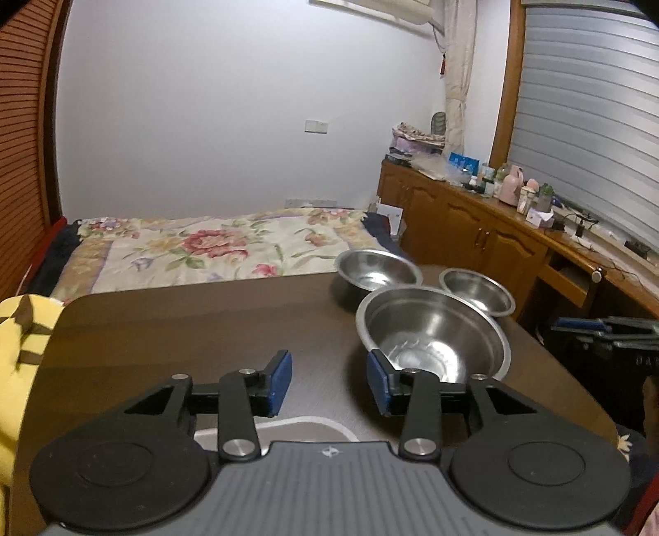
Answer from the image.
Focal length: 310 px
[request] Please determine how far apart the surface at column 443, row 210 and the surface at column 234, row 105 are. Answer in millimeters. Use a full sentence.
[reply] The distance separating the surface at column 443, row 210 and the surface at column 234, row 105 is roughly 1510 millimeters.
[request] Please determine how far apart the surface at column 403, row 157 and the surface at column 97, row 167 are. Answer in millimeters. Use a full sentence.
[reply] The distance separating the surface at column 403, row 157 and the surface at column 97, row 167 is roughly 2204 millimeters.
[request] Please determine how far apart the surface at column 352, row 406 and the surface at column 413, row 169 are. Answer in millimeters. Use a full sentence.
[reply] The distance separating the surface at column 352, row 406 and the surface at column 413, row 169 is roughly 2086 millimeters.
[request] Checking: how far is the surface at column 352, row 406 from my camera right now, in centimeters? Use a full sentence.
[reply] In this image, the depth of the surface at column 352, row 406 is roughly 28.7 centimeters.
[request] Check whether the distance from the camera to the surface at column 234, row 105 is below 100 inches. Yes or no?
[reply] Yes.
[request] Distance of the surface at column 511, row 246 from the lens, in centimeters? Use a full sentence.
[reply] The surface at column 511, row 246 is at a depth of 132.4 centimeters.
